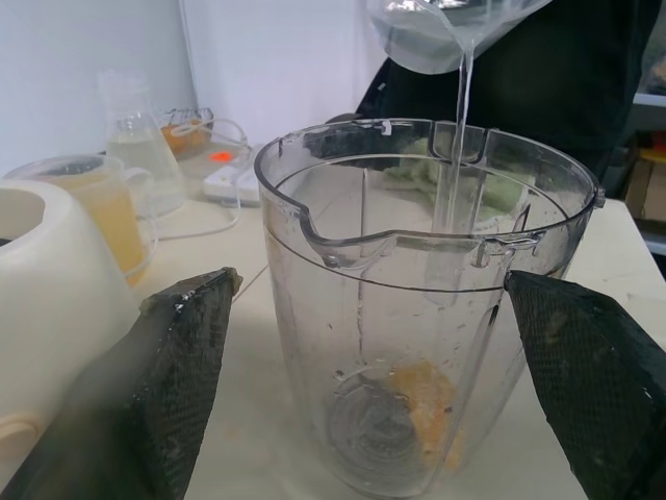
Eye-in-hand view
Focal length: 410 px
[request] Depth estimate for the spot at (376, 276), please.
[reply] 11 cm.
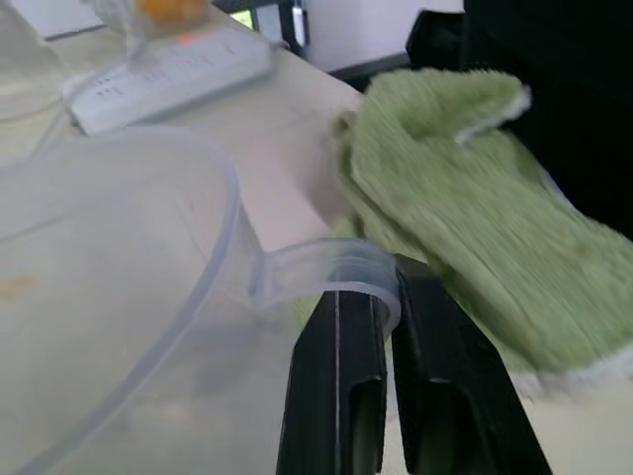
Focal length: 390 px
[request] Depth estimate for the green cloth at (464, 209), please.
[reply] 19 cm.
